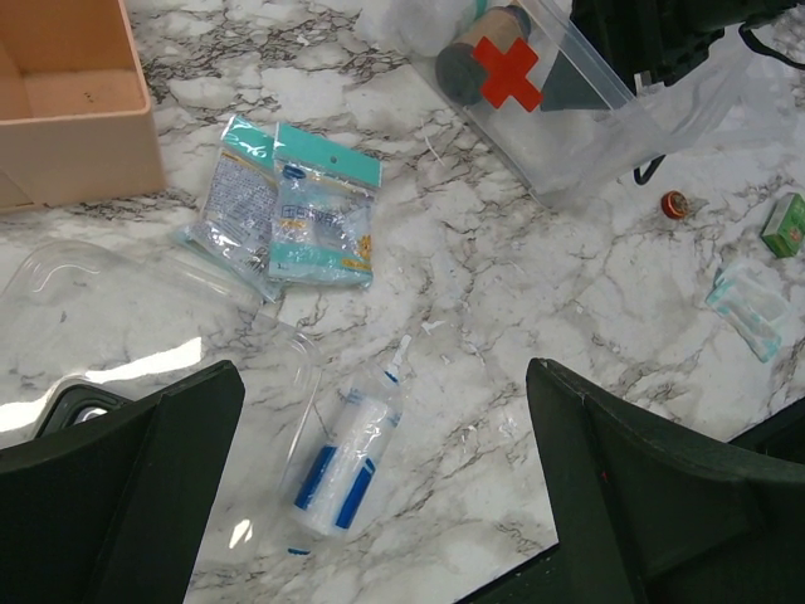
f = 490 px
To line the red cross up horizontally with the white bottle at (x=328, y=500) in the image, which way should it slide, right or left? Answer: left
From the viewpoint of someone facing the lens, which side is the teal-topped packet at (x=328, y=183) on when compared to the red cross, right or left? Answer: right
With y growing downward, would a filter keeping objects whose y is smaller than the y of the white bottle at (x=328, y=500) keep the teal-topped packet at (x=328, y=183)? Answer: yes
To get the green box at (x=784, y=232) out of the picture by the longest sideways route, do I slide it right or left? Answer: left
